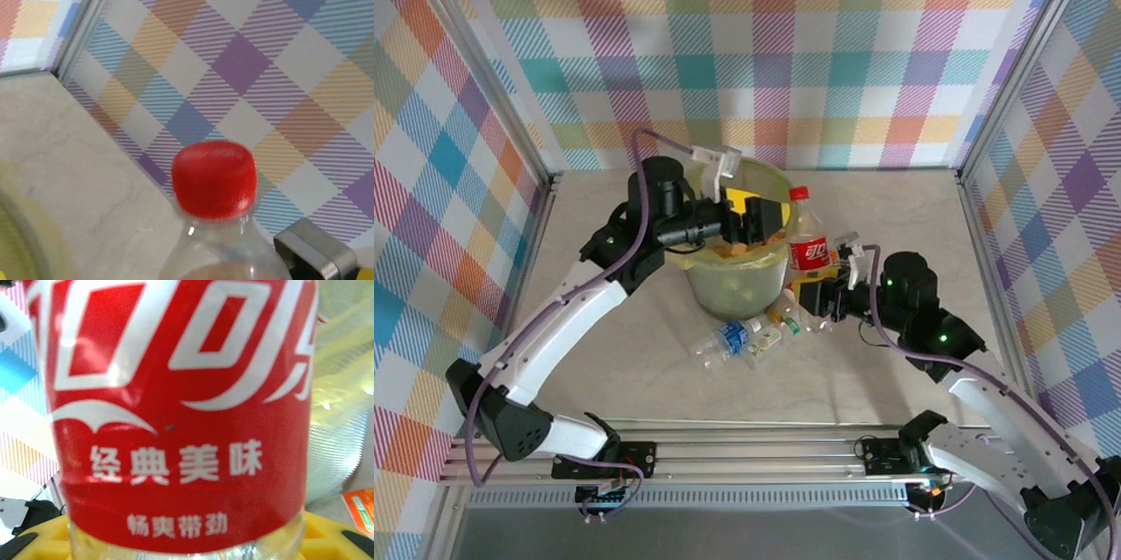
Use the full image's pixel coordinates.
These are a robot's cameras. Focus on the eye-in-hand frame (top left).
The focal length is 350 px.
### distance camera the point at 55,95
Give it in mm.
Maybe 756 millimeters.

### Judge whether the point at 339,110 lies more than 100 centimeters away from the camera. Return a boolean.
false

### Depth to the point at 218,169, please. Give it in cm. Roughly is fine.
It's about 11 centimeters away.

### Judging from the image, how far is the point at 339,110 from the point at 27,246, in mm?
Roughly 566 millimeters in a straight line.

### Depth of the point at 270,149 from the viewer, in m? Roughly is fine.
0.69 meters, roughly.

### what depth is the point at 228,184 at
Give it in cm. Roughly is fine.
Depth: 11 centimeters.

